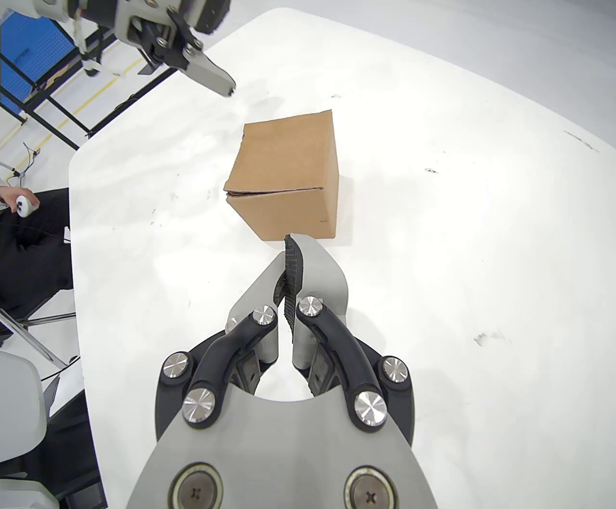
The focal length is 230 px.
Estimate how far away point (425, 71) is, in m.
0.280
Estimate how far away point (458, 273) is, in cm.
18.4
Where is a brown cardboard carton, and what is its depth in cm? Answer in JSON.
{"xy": [281, 186], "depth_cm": 17.1}
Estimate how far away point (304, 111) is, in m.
0.318
